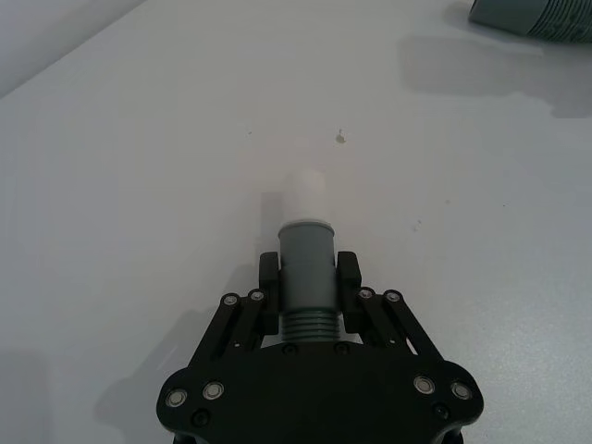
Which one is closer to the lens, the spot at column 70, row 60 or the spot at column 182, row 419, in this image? the spot at column 182, row 419
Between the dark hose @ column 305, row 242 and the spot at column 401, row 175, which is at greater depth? the spot at column 401, row 175
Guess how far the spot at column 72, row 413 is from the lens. 14.6 centimeters
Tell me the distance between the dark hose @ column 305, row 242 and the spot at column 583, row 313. 14.7 centimeters
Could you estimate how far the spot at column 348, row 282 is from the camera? 15.6 centimeters
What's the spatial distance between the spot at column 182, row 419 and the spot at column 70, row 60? 23.7 centimeters
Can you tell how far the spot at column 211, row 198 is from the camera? 18.8 centimeters
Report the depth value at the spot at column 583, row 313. 18.2 centimeters
